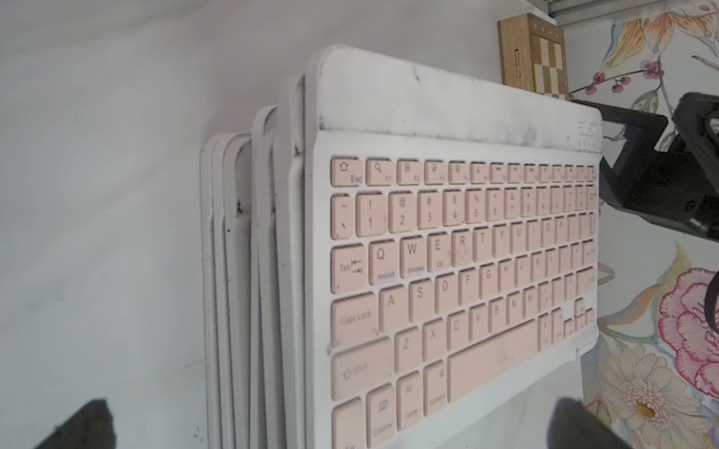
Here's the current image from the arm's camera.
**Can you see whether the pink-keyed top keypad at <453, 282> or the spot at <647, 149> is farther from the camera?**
That would be the spot at <647, 149>.

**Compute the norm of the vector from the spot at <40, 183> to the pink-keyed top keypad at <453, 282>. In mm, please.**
Straight line: 156 millimeters.

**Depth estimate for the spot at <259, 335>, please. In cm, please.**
About 16.4 centimeters from the camera.

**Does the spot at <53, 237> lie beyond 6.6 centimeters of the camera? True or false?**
True.

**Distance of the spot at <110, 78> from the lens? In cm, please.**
About 14.0 centimeters.

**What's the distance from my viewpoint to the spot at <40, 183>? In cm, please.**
Somewhere near 12.6 centimeters.

